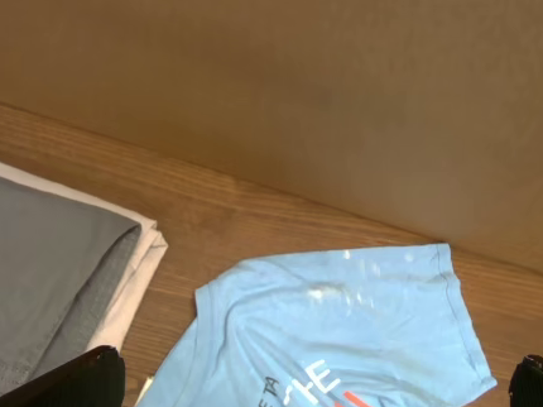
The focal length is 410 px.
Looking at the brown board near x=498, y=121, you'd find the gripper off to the left in this shot.
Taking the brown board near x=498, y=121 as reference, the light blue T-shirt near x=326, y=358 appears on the left side in the photo.
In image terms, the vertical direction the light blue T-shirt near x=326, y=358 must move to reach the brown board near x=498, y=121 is up.
